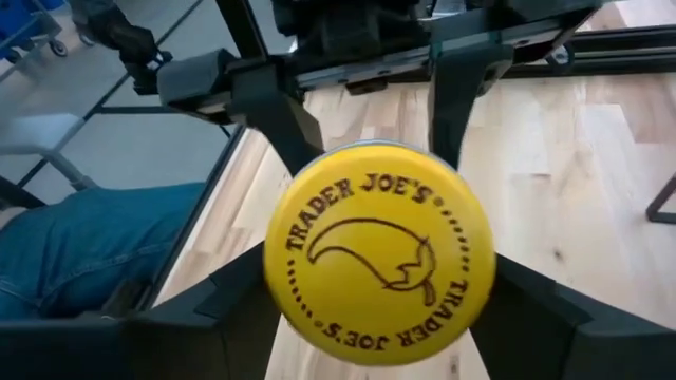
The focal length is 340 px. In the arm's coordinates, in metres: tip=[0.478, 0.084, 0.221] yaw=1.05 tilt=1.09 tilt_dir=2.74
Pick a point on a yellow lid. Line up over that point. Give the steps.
Yellow lid: at (381, 257)
Spot straight below the gripper: (372, 251)
Offset right in the image ≈ 0.006 m
Offset up in the image ≈ -0.022 m
Image right, in the arm's axes = (cos(yaw), sin(yaw)) = (cos(1.05), sin(1.05)) = (0.498, 0.867)
Image up, in the arm's axes = (-sin(yaw), cos(yaw)) = (-0.867, 0.498)
Move = offset right × image right + offset up × image up = 0.006 × (0.498, 0.867) + (-0.022) × (-0.867, 0.498) = (0.022, -0.006) m
Target = tip + move = (0.478, 0.084) + (0.022, -0.006) = (0.500, 0.078) m
Length of the move = √(0.022² + (-0.006)²) = 0.023 m
Already lined up (within 0.02 m)? 0.023 ≥ 0.02, so no
